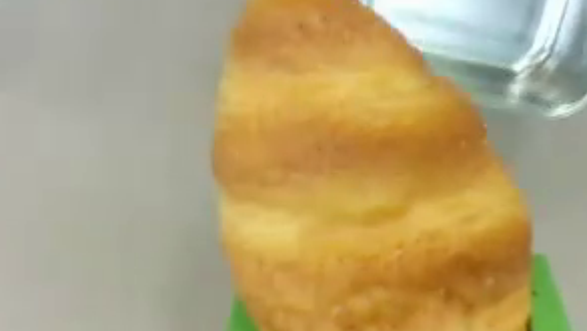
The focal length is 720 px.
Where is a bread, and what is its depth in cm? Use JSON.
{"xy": [373, 217], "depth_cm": 10.9}
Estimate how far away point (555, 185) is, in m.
0.414
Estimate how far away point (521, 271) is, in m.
0.117
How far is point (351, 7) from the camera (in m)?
0.120
